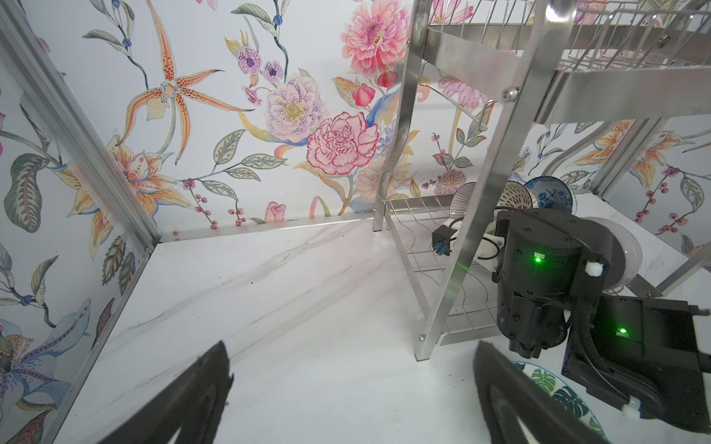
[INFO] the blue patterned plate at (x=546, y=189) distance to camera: 52.6 cm
